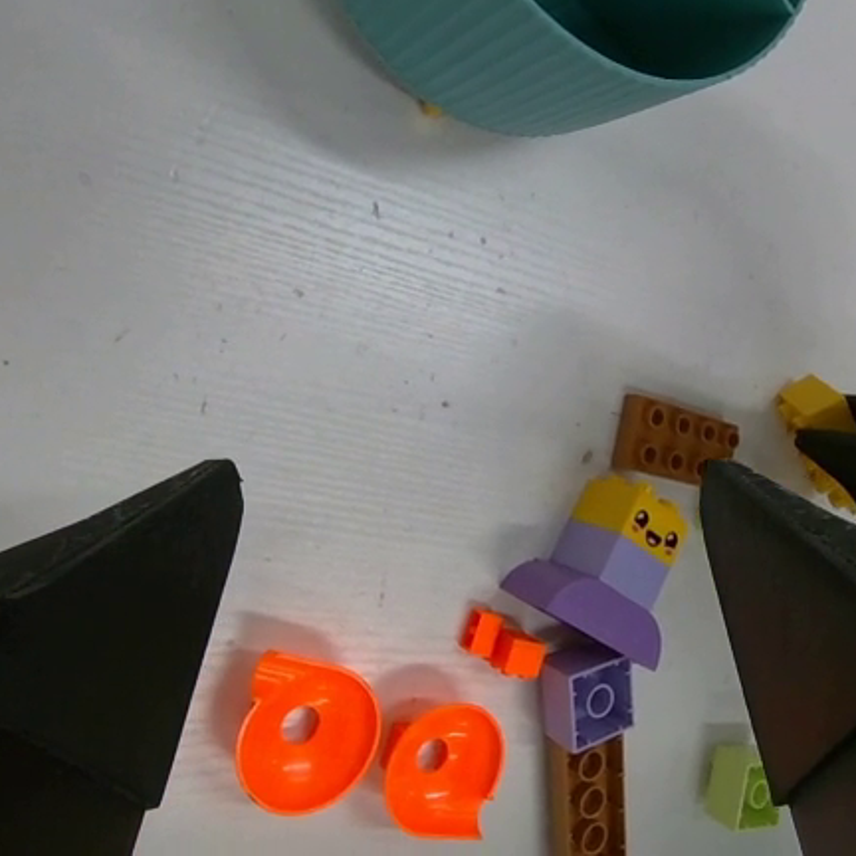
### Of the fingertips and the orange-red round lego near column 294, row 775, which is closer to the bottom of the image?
The orange-red round lego near column 294, row 775 is closer to the bottom edge than the fingertips.

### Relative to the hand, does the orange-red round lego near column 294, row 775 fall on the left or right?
The orange-red round lego near column 294, row 775? left.

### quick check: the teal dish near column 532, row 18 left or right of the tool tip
right

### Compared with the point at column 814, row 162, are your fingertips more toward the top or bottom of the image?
The fingertips are nearer the bottom of the image than the point at column 814, row 162.

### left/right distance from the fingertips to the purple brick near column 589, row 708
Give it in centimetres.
It comes to 4.3 cm to the right.

